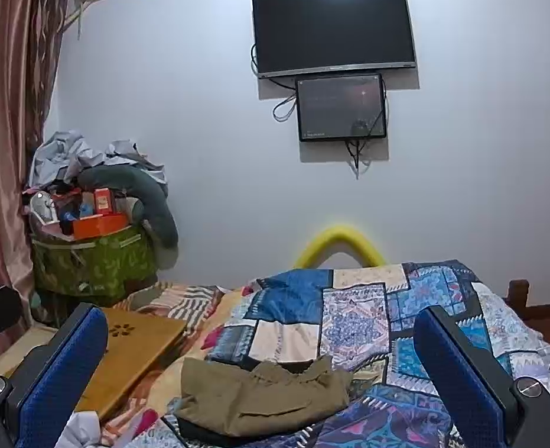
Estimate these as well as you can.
With the olive pants located at x=263, y=393 as zero, what's the depth of the spot at x=136, y=160, in inches? Tell me briefly.
=> The spot at x=136, y=160 sits 48.5 inches further back.
If I drew a straight line from the wooden lap desk located at x=133, y=348 to the olive pants located at x=263, y=393, how long would it be, in inches? Tell me briefly.
=> I'd say 16.7 inches.
Depth-wise, which is further back, the spot at x=178, y=232 or the wooden lap desk located at x=133, y=348? Tell me briefly.
=> Looks like the spot at x=178, y=232.
Can you tell how far the spot at x=59, y=96 is from the camera, in inches? Tell me briefly.
=> Depth: 78.8 inches.
Which has more distance from the camera: the spot at x=370, y=360 or the spot at x=179, y=431? Tell me briefly.
=> That would be the spot at x=370, y=360.
